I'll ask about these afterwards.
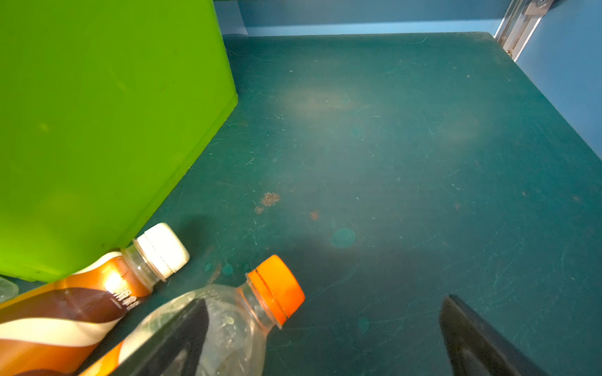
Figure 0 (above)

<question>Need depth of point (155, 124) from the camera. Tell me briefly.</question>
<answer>Approximately 18.2 cm.</answer>
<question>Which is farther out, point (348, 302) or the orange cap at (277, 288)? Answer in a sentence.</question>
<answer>Point (348, 302) is more distant.</answer>
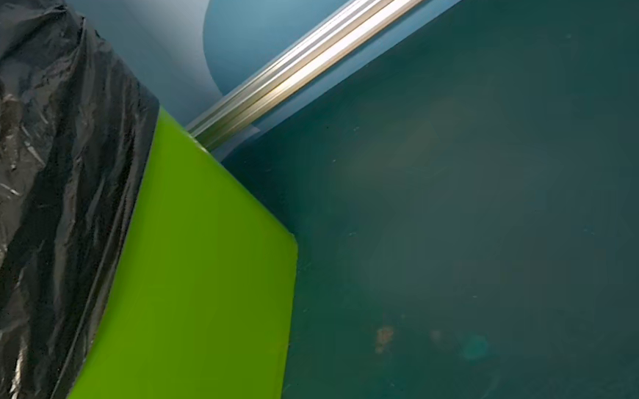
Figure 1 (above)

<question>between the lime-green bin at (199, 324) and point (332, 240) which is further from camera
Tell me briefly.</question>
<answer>Point (332, 240), by depth.</answer>
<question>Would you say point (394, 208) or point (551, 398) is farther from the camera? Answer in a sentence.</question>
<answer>That's point (394, 208).</answer>
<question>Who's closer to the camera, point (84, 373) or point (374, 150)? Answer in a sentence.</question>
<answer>Point (84, 373) is the nearer one.</answer>
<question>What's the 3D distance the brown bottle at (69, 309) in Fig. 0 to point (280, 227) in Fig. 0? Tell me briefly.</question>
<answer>About 12.3 cm apart.</answer>
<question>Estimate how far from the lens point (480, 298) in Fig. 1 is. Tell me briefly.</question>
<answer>40.0 cm, roughly.</answer>
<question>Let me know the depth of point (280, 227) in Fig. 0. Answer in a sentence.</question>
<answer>It's roughly 19.5 cm from the lens.</answer>
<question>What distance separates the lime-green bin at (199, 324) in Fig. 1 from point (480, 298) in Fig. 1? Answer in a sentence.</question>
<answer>It's about 21.0 cm.</answer>
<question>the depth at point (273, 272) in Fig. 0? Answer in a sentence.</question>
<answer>That's 12.6 cm.</answer>
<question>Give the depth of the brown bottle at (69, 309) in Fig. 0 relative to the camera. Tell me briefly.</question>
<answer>Around 13.5 cm.</answer>
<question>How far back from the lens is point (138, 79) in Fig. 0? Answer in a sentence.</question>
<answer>It's 16.0 cm away.</answer>
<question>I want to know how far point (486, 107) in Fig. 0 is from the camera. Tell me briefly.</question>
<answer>Close to 25.4 cm.</answer>
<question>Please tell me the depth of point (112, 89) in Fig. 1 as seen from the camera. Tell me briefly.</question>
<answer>About 31.8 cm.</answer>
